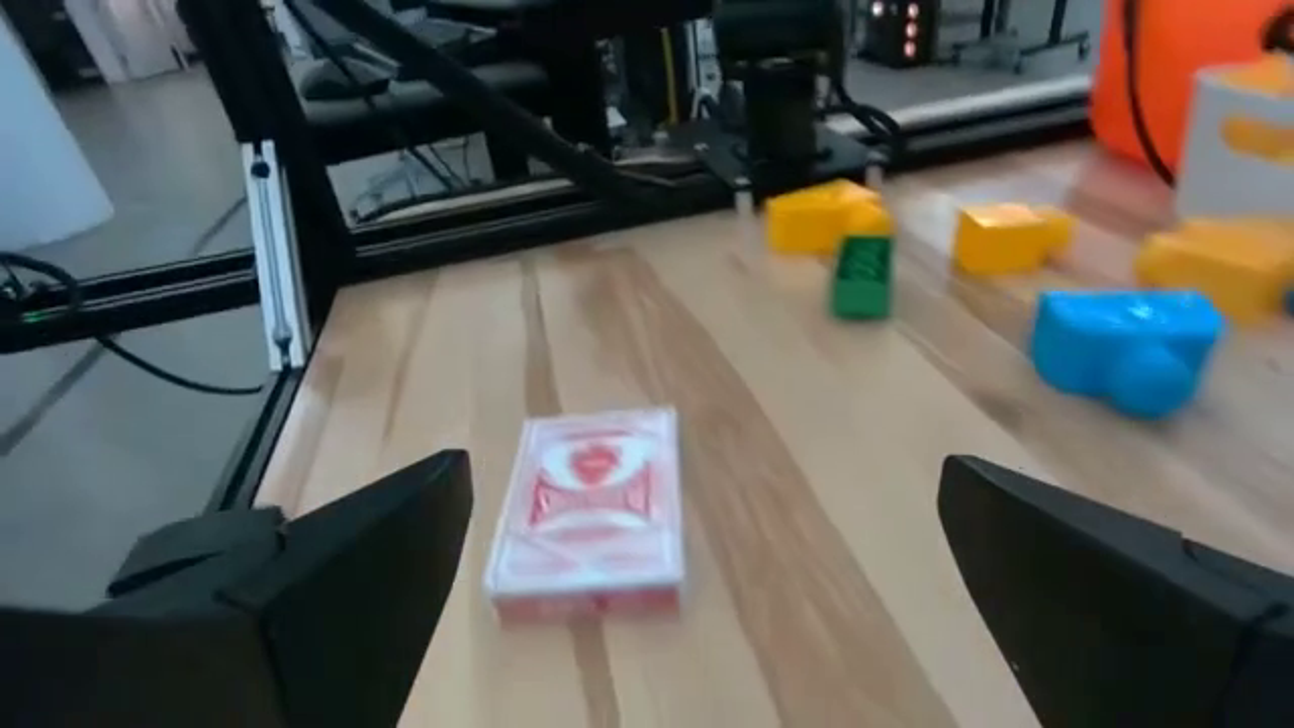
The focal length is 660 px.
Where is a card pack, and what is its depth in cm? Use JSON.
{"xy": [589, 504], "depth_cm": 24.4}
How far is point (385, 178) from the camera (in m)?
0.748
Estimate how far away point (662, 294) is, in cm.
41.1
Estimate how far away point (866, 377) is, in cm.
31.5
